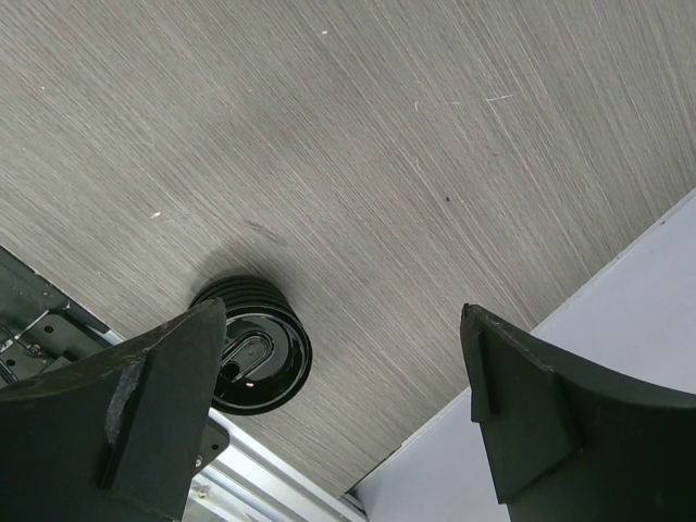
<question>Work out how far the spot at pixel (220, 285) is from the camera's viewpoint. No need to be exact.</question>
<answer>About 34 centimetres.</answer>
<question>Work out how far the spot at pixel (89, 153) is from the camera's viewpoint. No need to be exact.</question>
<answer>About 31 centimetres.</answer>
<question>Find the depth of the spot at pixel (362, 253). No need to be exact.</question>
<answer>About 40 centimetres.</answer>
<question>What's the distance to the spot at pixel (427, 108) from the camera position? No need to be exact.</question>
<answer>About 37 centimetres.</answer>
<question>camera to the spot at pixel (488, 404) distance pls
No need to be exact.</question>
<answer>About 12 centimetres.</answer>
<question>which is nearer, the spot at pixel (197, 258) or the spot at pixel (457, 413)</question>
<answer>The spot at pixel (197, 258).</answer>
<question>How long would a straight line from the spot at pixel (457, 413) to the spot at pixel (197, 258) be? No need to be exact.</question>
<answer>About 35 centimetres.</answer>
